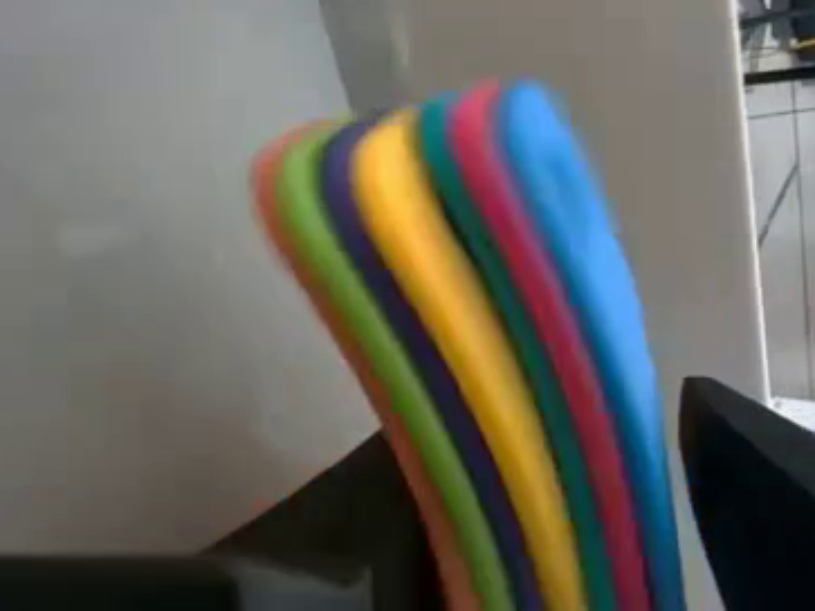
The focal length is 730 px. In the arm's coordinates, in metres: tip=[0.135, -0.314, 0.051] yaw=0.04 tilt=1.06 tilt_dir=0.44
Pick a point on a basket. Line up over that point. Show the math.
Basket: pixel (28, 212)
Going straight down, the gripper lands at: (322, 378)
Offset right in the image ≈ -0.052 m
Offset up in the image ≈ 0.027 m
Image right, in the arm's axes = (cos(yaw), sin(yaw)) = (cos(0.04), sin(0.04)) = (0.999, 0.040)
Image up, in the arm's axes = (-sin(yaw), cos(yaw)) = (-0.040, 0.999)
Move = offset right × image right + offset up × image up = -0.052 × (0.999, 0.040) + 0.027 × (-0.040, 0.999) = (-0.053, 0.025) m
Goal = tip + move = (0.135, -0.314) + (-0.053, 0.025) = (0.082, -0.289) m
Distance to move = √((-0.053)² + 0.025²) = 0.059 m
Already lined up (within 0.02 m)? 0.059 ≥ 0.02, so no
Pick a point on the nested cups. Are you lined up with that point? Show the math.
Nested cups: pixel (452, 369)
Going straight down, the gripper lands at: (322, 378)
Offset right in the image ≈ -0.042 m, ignoring height (the point only appears right of the landing spot because of the viewpoint)
Offset up in the image ≈ 0.011 m
Image right, in the arm's axes = (cos(yaw), sin(yaw)) = (cos(0.04), sin(0.04)) = (0.999, 0.040)
Image up, in the arm's axes = (-sin(yaw), cos(yaw)) = (-0.040, 0.999)
Move = offset right × image right + offset up × image up = -0.042 × (0.999, 0.040) + 0.011 × (-0.040, 0.999) = (-0.042, 0.009) m
Goal = tip + move = (0.135, -0.314) + (-0.042, 0.009) = (0.093, -0.305) m
Distance to move = √((-0.042)² + 0.009²) = 0.043 m
Lined up (within 0.02 m)? 0.043 ≥ 0.02, so no
